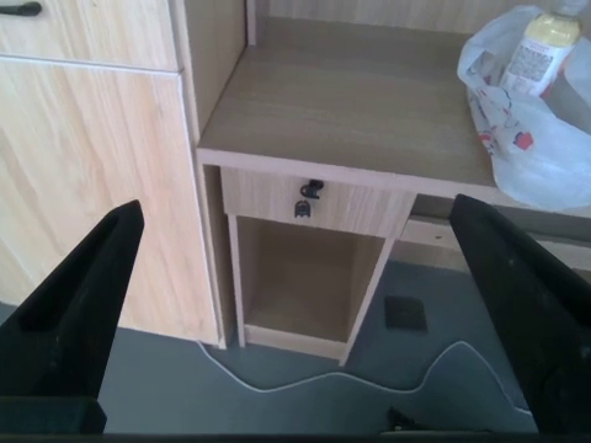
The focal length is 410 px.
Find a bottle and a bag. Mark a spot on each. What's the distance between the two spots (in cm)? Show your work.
Bottle: at (554, 31), depth ~ 50.0 cm
Bag: at (568, 142), depth ~ 41.8 cm
Gap in the image plane ~ 16.3 cm
Depth gap = 50.0 - 41.8 = 8.2 cm
Total distance = sqrt(gap in the image plane**2 + depth gap**2) = sqrt(16.3**2 + 8.2**2) = 18.2 cm
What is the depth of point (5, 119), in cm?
55.7
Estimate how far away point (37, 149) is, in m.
0.589
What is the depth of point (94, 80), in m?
0.486
